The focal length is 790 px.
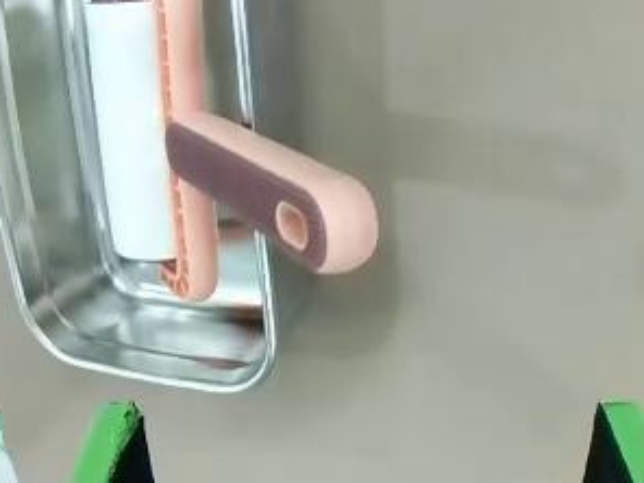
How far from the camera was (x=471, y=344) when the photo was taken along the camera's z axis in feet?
1.029

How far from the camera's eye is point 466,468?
0.338m

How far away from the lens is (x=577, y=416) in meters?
0.307

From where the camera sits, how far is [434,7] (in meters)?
0.271

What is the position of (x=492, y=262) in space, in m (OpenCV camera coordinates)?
(0.066, 0.008, 0.297)

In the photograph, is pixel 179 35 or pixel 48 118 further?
pixel 48 118

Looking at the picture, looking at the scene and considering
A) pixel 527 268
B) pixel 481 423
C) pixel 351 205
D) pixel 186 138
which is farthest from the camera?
pixel 481 423

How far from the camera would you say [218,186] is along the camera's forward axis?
235mm

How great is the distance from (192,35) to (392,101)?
0.260 ft

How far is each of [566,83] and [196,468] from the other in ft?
0.901

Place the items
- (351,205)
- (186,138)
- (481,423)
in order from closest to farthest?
1. (351,205)
2. (186,138)
3. (481,423)

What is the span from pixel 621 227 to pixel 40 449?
1.200 feet

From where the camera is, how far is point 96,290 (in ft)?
1.172

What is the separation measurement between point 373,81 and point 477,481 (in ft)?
0.598

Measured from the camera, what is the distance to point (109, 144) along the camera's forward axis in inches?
11.63

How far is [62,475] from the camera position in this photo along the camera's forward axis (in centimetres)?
45.8

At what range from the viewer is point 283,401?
363 mm

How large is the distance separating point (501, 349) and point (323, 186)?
152 millimetres

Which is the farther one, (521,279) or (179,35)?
(521,279)

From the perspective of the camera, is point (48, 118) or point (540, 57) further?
point (48, 118)

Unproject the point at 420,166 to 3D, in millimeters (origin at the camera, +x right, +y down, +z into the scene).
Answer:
(37, -28, 295)

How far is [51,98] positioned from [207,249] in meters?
0.110

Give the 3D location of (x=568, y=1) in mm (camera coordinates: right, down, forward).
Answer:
(84, -82, 251)
